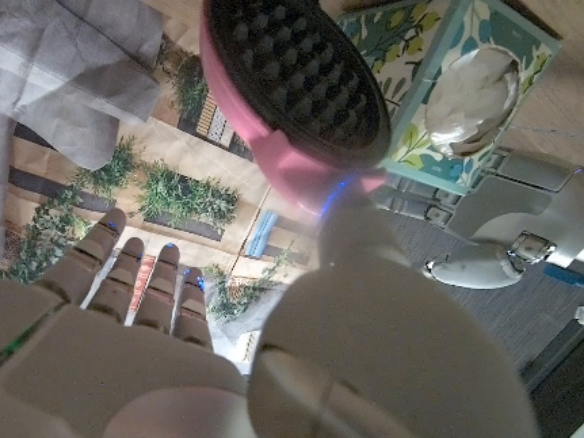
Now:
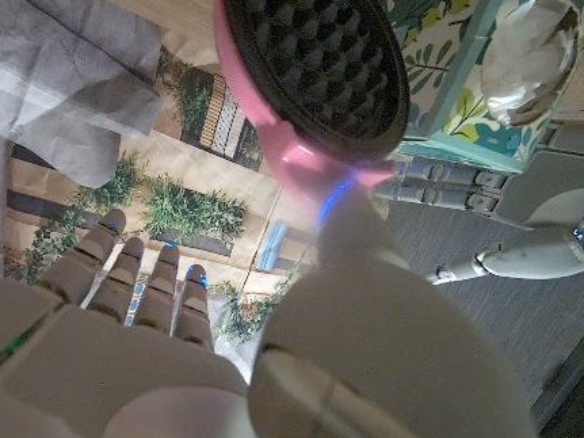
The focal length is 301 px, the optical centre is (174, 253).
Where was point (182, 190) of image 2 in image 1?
[176, 176]
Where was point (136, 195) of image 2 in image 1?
[132, 179]
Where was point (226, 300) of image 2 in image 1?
[215, 282]
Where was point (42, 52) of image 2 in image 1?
[46, 34]
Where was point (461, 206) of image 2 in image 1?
[421, 217]
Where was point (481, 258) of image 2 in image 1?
[431, 266]
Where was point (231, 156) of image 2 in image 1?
[226, 145]
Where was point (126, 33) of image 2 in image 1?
[129, 18]
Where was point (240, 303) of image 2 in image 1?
[228, 285]
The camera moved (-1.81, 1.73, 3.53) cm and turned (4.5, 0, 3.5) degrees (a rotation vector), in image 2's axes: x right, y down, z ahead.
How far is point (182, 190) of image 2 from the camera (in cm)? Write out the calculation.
Same point in image 1: (176, 176)
Lens distortion: small, but non-square pixels can throw off triangulation
Estimated depth ≈ 60.7 cm
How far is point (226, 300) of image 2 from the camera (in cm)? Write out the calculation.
Same point in image 1: (215, 282)
Lens distortion: small
Without the rotation = (215, 282) rotated by (-4.5, 0, -3.5) degrees = (218, 303)
Disparity in x = 218 − 226 = -8 px, too small to triangulate
Estimated depth ≈ 75.3 cm
